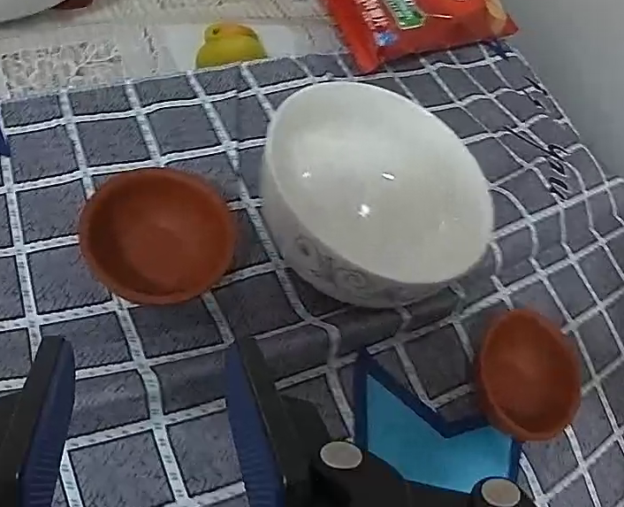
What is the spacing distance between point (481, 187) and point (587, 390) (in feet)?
0.487

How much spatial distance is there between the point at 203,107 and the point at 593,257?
29.9 cm

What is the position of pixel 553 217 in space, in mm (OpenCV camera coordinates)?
(172, -22, 356)

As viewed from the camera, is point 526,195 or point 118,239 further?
point 526,195

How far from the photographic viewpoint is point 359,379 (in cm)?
26.4

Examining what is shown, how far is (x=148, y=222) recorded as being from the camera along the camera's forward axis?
25.7cm

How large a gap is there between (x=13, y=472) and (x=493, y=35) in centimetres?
50.0

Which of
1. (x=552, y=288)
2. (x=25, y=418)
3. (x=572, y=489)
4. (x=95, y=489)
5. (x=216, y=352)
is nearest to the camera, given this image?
(x=25, y=418)

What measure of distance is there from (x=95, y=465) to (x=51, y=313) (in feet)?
0.250

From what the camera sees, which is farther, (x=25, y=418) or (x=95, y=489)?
(x=95, y=489)

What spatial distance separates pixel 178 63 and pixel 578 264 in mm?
312

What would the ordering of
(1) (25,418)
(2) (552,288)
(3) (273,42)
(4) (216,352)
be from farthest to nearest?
(3) (273,42) > (2) (552,288) > (4) (216,352) > (1) (25,418)

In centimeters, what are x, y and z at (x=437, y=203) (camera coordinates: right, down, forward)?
(7.0, -2.6, 29.5)

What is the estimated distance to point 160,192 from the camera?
25.7cm

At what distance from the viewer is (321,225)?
28.8cm

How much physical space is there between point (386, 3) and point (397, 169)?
15.2 cm

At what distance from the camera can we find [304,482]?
0.078m

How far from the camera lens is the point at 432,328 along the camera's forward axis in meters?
0.293

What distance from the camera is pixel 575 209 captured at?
14.70 inches

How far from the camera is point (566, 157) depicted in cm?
39.8

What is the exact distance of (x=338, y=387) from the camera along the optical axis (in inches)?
10.19

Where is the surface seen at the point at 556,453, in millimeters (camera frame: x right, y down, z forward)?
(148, 112, 277)

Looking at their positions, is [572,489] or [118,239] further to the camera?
[572,489]
